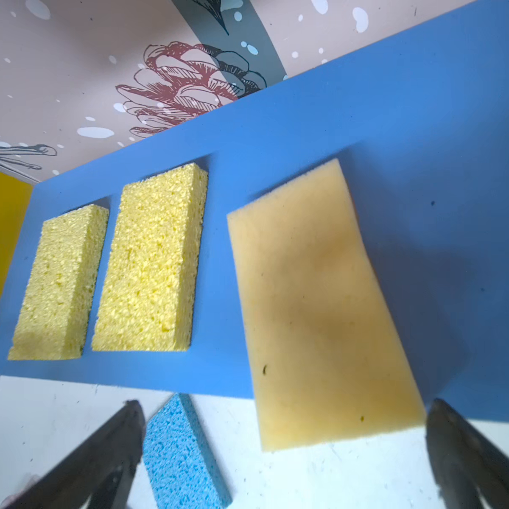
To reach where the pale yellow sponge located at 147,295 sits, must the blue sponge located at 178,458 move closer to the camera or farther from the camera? closer
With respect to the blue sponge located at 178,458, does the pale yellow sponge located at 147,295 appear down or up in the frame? up
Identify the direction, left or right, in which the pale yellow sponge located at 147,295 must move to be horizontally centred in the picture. right
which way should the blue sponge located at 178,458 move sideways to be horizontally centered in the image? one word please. right
